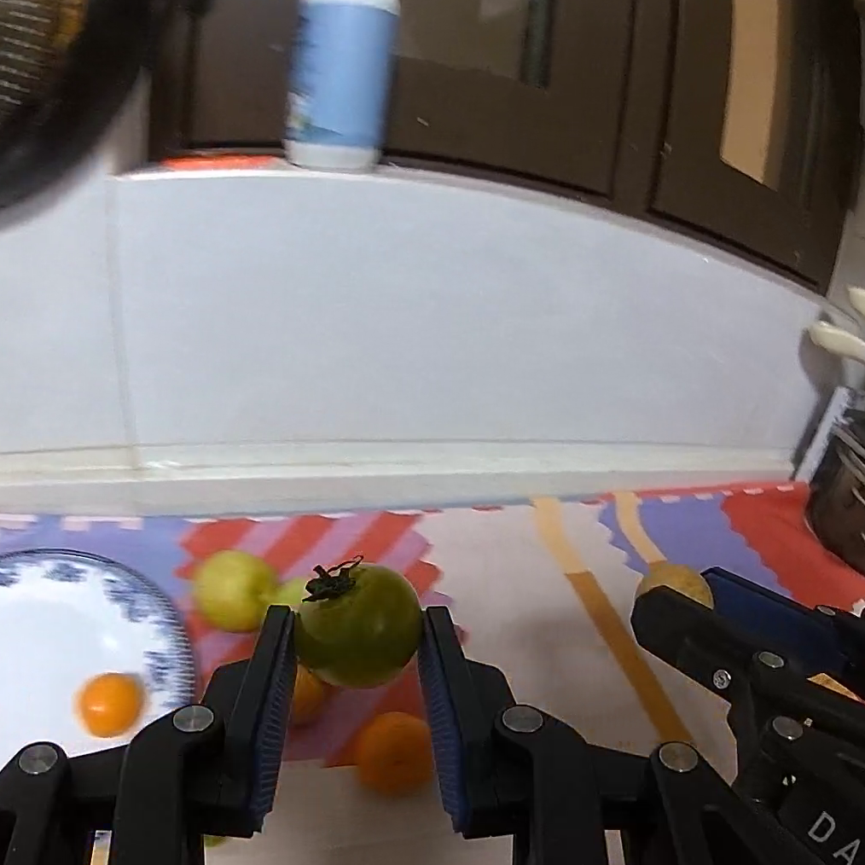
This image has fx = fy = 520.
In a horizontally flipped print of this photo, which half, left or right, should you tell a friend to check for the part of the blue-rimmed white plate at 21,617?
right

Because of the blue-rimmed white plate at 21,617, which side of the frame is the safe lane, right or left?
right

